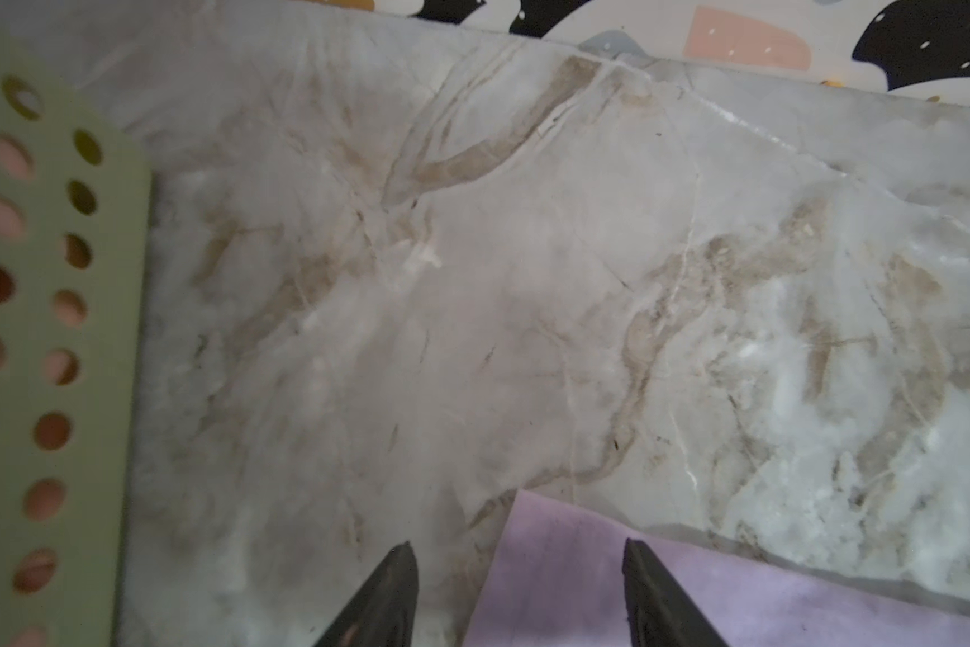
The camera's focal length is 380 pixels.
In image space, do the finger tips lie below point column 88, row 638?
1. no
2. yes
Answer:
1. no
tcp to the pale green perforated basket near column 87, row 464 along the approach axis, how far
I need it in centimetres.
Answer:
1.5 cm
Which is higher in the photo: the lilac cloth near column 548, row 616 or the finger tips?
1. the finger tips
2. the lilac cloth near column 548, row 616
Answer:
1. the finger tips
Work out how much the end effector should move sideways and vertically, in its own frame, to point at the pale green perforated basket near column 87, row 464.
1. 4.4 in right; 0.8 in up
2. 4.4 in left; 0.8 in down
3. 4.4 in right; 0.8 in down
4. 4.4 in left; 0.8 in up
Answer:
4. 4.4 in left; 0.8 in up
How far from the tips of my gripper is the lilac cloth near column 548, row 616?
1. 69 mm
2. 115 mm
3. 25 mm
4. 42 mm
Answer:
3. 25 mm
